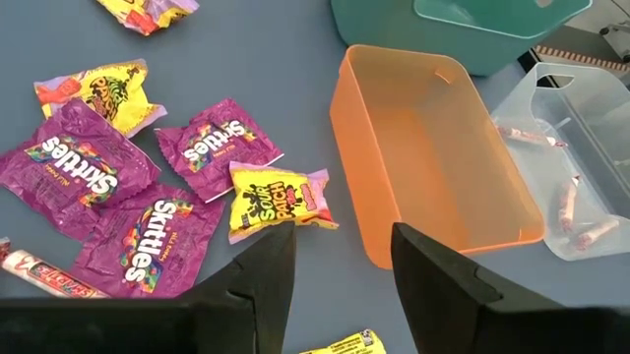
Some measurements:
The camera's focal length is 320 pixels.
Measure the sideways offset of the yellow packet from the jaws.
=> 0.038 m left
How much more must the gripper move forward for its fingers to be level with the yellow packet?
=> around 0.113 m
